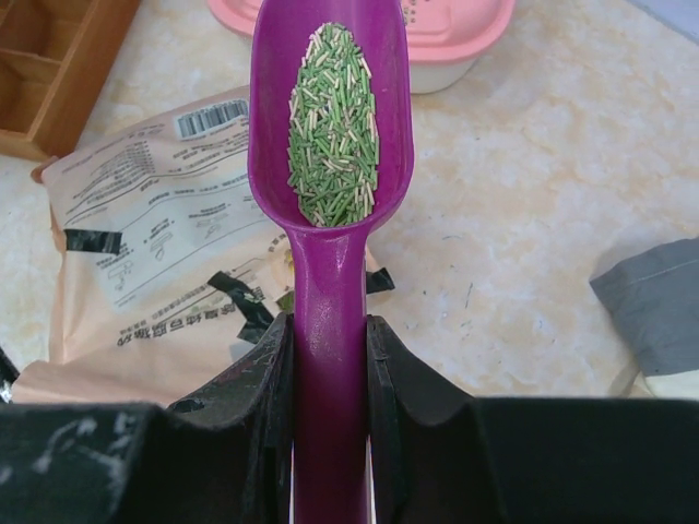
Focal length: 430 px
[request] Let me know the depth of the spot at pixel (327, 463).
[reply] ~0.124 meters
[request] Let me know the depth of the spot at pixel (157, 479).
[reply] ~0.037 meters
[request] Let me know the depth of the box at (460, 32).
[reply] ~0.347 meters
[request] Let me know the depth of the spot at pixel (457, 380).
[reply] ~0.360 meters
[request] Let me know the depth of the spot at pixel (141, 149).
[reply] ~0.351 meters
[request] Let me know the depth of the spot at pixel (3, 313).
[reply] ~0.391 meters
